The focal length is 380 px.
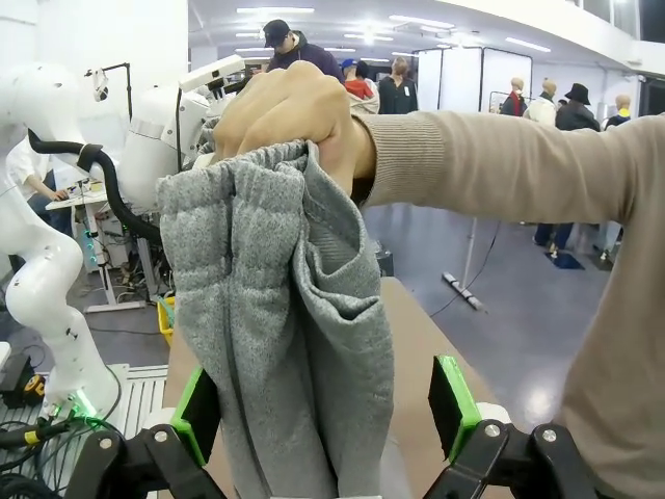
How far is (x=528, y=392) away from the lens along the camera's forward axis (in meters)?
1.691

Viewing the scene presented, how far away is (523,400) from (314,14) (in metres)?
5.195

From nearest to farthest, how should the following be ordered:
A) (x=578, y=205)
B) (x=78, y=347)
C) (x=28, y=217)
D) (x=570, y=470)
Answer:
(x=570, y=470) → (x=578, y=205) → (x=28, y=217) → (x=78, y=347)

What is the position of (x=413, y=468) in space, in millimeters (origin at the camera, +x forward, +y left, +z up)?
(501, -121, -313)

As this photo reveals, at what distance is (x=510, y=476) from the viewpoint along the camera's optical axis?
0.277 ft

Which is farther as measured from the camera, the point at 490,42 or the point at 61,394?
the point at 490,42

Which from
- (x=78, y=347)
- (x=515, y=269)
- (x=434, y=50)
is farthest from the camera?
(x=434, y=50)

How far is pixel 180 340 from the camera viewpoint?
77.5 cm

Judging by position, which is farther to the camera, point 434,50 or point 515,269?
point 434,50

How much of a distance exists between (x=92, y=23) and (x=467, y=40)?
16.983 ft

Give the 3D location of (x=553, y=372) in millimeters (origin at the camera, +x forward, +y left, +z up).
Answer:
(1797, -1234, -627)

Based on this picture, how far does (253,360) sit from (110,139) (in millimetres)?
2608

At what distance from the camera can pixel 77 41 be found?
8.578 feet

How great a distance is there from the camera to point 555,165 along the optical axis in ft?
1.112

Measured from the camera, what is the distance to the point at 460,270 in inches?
113.10

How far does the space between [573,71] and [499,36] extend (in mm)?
1455

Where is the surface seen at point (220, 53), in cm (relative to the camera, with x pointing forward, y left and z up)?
(657.3, 225.4, 416.4)

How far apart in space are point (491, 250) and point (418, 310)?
263.0cm

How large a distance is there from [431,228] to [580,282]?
5.132 ft

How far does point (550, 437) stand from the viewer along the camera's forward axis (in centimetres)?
8.2

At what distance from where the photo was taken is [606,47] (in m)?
3.610

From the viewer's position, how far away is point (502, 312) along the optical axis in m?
2.341

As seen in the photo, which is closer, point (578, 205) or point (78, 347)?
point (578, 205)
